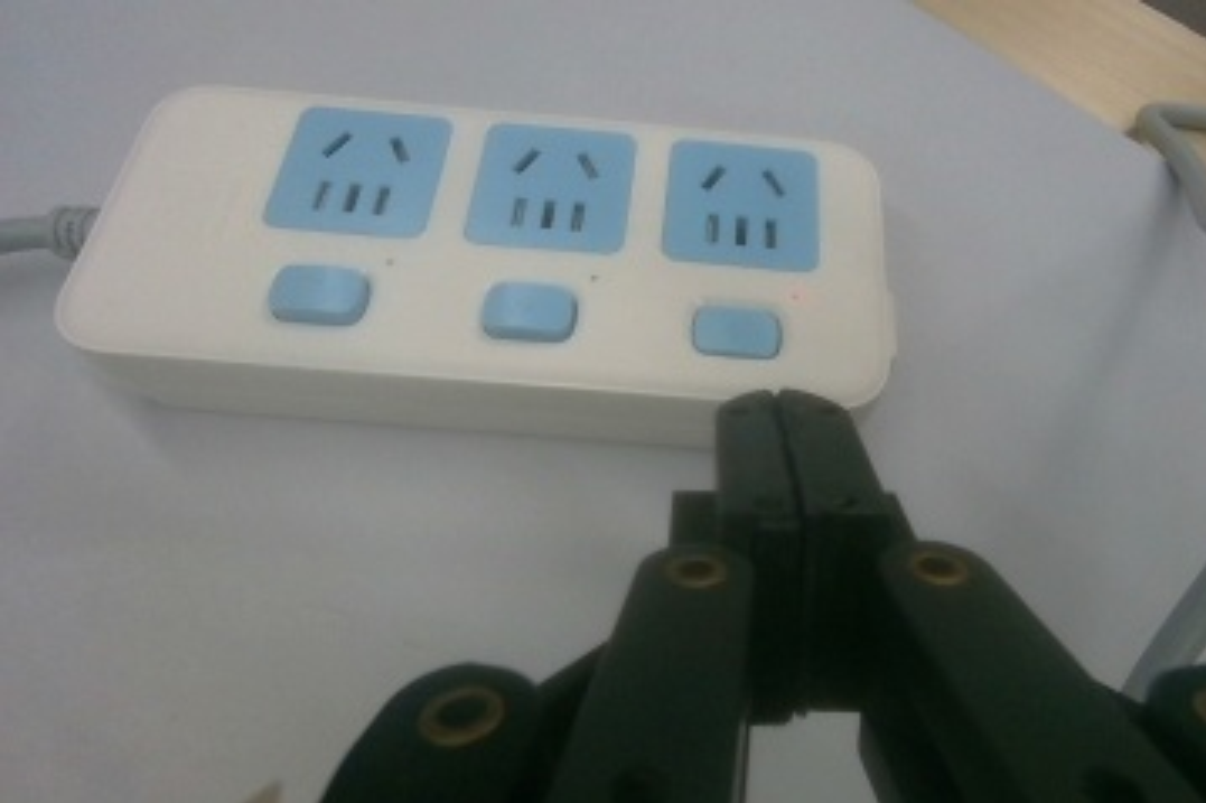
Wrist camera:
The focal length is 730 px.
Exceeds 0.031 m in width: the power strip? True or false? True.
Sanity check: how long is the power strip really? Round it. 0.17 m.
